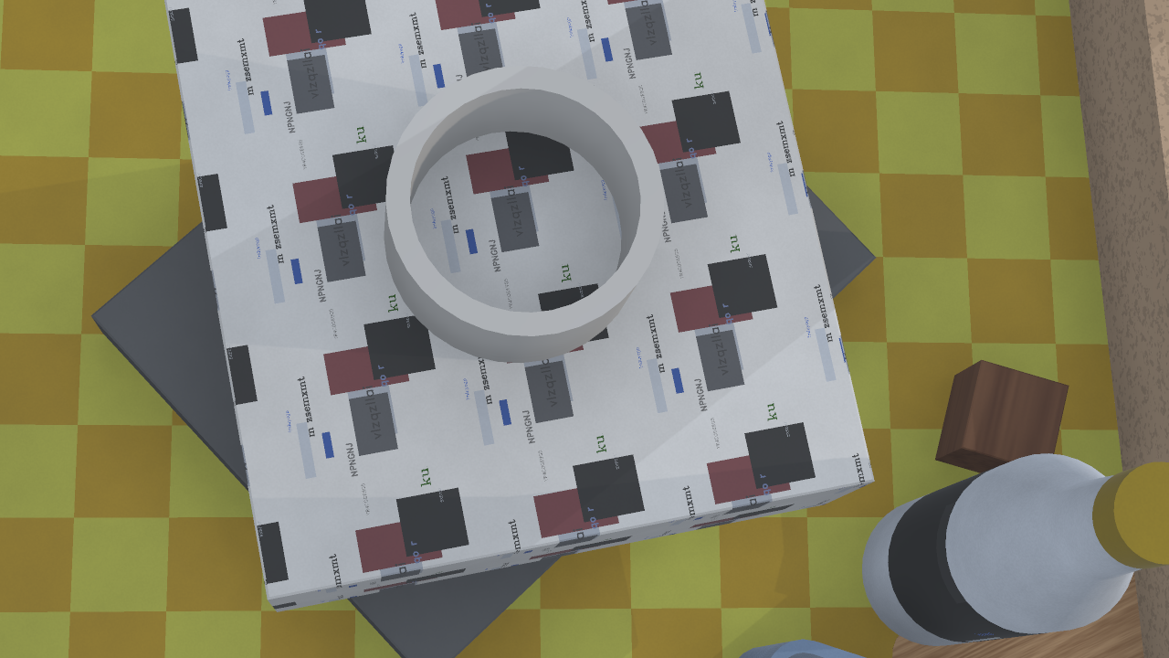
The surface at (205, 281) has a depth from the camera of twenty-nine inches.
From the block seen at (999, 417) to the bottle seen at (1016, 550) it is six inches.
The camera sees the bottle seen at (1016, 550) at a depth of twenty-five inches.
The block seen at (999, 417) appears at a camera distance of thirty inches.
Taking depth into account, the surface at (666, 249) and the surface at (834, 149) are six inches apart.
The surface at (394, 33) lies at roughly twenty-seven inches from the camera.
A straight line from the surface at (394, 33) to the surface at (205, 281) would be five inches long.
